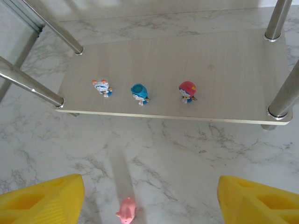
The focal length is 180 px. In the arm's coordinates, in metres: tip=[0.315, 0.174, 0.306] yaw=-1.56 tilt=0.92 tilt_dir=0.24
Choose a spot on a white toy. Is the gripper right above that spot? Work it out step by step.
White toy: at (102, 86)
Going straight down, the gripper lands at: (196, 198)
Gap right in the picture ≈ -0.163 m
Gap up in the picture ≈ 0.210 m
Picture right, in the arm's axes = (cos(yaw), sin(yaw)) = (cos(-1.56), sin(-1.56)) = (0.011, -1.000)
Picture up, in the arm's axes = (-sin(yaw), cos(yaw)) = (1.000, 0.011)
Move = gap right × picture right + gap up × picture up = -0.163 × (0.011, -1.000) + 0.210 × (1.000, 0.011) = (0.208, 0.165) m
Goal = tip + move = (0.315, 0.174) + (0.208, 0.165) = (0.523, 0.339) m
Length of the move = √(0.208² + 0.165²) = 0.265 m
Lined up (within 0.02 m)? 0.265 ≥ 0.02, so no
